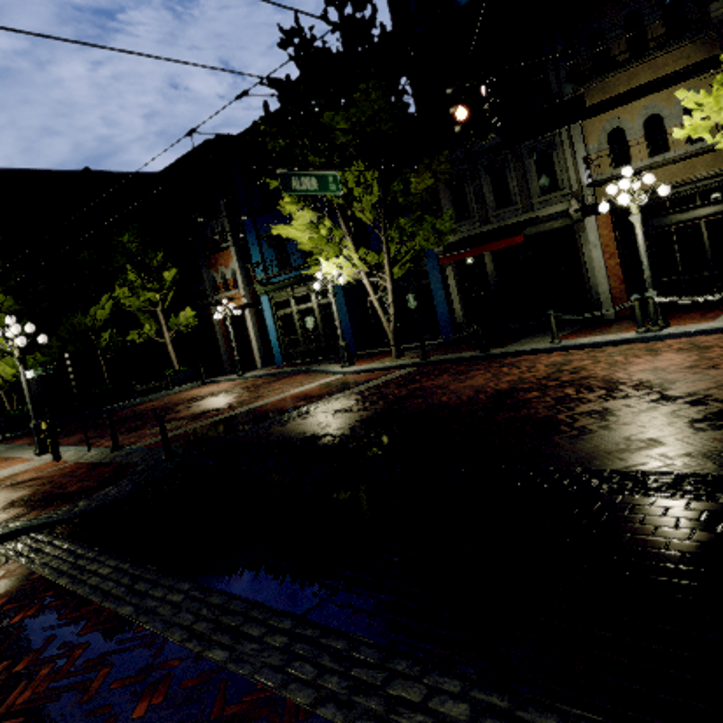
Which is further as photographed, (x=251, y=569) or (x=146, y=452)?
(x=146, y=452)

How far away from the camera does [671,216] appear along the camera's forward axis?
15481mm

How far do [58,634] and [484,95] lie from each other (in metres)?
8.75

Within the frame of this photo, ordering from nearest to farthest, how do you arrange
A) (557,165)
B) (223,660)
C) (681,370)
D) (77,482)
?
(223,660) → (681,370) → (77,482) → (557,165)

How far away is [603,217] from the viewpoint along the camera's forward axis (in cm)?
1645

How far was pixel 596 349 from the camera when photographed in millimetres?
12740

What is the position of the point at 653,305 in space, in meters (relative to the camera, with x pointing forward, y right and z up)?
(12.22, 6.36, 1.26)

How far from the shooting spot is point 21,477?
1210 centimetres

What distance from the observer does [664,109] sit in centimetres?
1507

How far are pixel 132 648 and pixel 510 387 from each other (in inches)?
314

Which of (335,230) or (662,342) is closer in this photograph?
(662,342)

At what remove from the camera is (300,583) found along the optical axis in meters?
4.67

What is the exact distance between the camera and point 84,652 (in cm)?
437

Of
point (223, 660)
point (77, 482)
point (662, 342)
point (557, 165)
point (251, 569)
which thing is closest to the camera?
point (223, 660)

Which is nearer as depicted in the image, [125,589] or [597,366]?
[125,589]

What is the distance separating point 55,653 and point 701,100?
40.9ft

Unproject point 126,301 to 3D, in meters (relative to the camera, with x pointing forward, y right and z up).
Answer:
(25.83, -10.92, 2.86)

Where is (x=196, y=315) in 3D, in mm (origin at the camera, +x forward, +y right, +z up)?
(32330, -9557, 2760)

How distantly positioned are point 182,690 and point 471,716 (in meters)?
1.85

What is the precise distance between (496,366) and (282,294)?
15.3 metres

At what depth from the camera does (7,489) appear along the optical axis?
11.0 metres

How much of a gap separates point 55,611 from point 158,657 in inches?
70.2

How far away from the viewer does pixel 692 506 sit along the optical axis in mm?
4500
